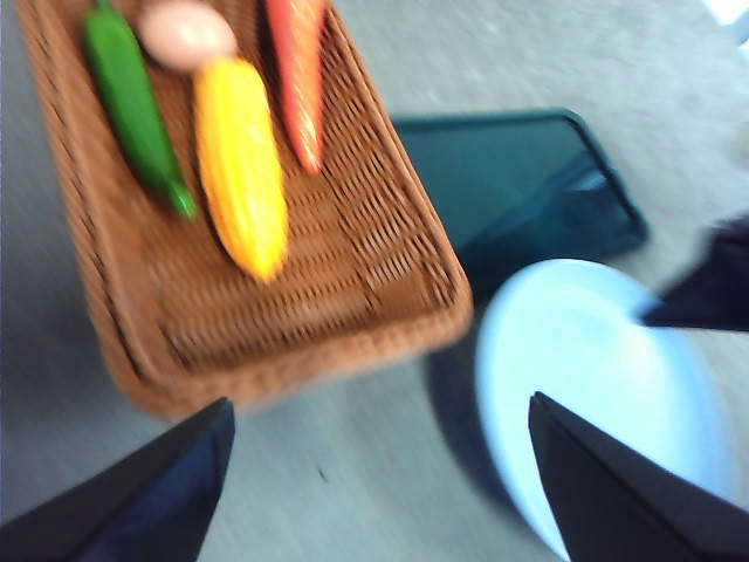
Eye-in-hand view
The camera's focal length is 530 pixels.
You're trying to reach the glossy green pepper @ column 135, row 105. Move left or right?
left
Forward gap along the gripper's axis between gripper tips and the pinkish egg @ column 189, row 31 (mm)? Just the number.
266
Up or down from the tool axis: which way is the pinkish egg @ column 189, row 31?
up
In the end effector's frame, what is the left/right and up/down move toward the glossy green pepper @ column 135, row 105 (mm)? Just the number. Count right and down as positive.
[-146, -58]
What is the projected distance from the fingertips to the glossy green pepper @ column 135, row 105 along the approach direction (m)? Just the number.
0.223
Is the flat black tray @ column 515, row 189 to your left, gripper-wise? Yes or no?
No
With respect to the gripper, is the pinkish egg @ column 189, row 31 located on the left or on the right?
left
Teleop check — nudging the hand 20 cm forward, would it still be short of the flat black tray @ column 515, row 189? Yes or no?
Yes
